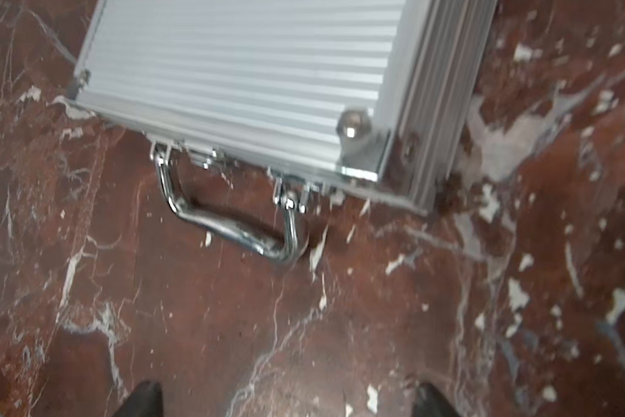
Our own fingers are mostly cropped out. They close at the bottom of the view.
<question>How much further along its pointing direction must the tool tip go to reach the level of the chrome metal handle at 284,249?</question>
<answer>~4 inches</answer>
